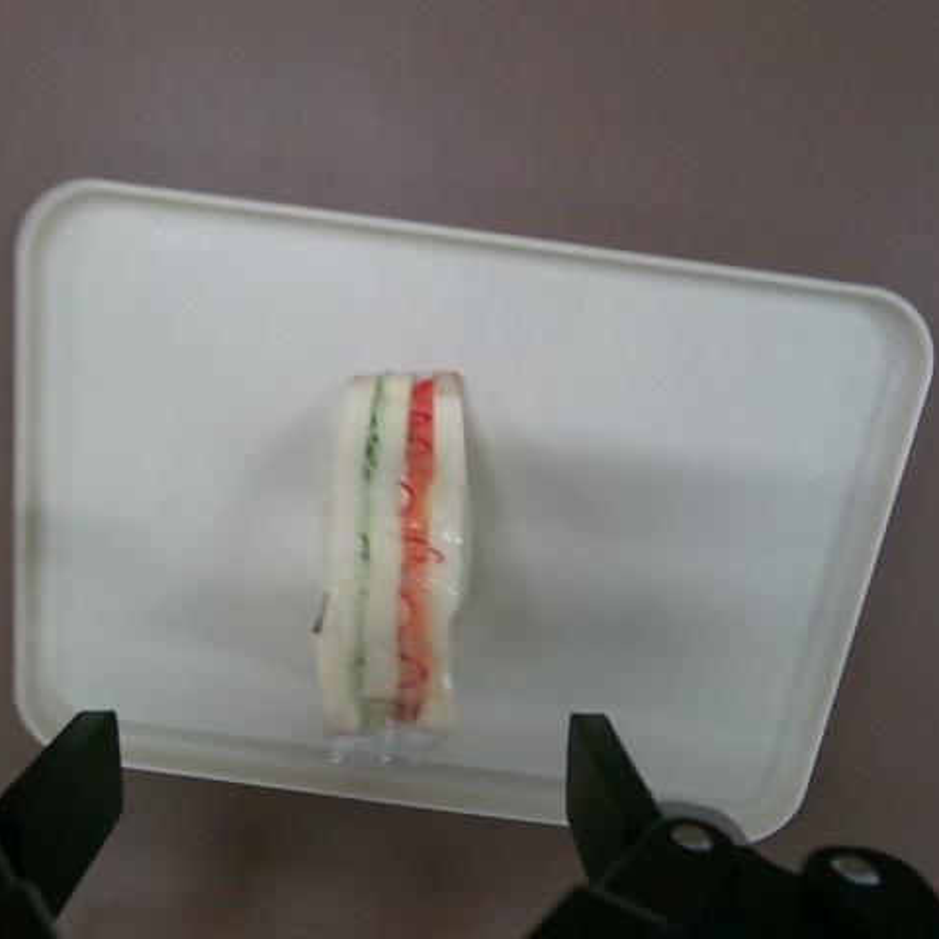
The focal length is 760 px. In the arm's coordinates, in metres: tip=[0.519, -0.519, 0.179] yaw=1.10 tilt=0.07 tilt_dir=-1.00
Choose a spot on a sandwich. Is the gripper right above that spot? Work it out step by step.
Sandwich: at (402, 558)
Going straight down, the gripper lands at: (383, 545)
Offset right in the image ≈ 0.007 m
Offset up in the image ≈ -0.005 m
Image right, in the arm's axes = (cos(yaw), sin(yaw)) = (cos(1.10), sin(1.10)) = (0.454, 0.891)
Image up, in the arm's axes = (-sin(yaw), cos(yaw)) = (-0.891, 0.454)
Move = offset right × image right + offset up × image up = 0.007 × (0.454, 0.891) + (-0.005) × (-0.891, 0.454) = (0.008, 0.004) m
Target = tip + move = (0.519, -0.519) + (0.008, 0.004) = (0.527, -0.515) m
Distance to move = √(0.008² + 0.004²) = 0.009 m
Lined up (within 0.02 m)? 0.009 < 0.02, so yes
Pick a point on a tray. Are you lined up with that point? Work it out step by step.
Tray: at (693, 470)
Going straight down, the gripper lands at: (383, 545)
Offset right in the image ≈ 0.132 m
Offset up in the image ≈ 0.017 m
Image right, in the arm's axes = (cos(yaw), sin(yaw)) = (cos(1.10), sin(1.10)) = (0.454, 0.891)
Image up, in the arm's axes = (-sin(yaw), cos(yaw)) = (-0.891, 0.454)
Move = offset right × image right + offset up × image up = 0.132 × (0.454, 0.891) + 0.017 × (-0.891, 0.454) = (0.045, 0.125) m
Target = tip + move = (0.519, -0.519) + (0.045, 0.125) = (0.564, -0.394) m
Distance to move = √(0.045² + 0.125²) = 0.133 m
Lined up (within 0.02 m)? 0.133 ≥ 0.02, so no
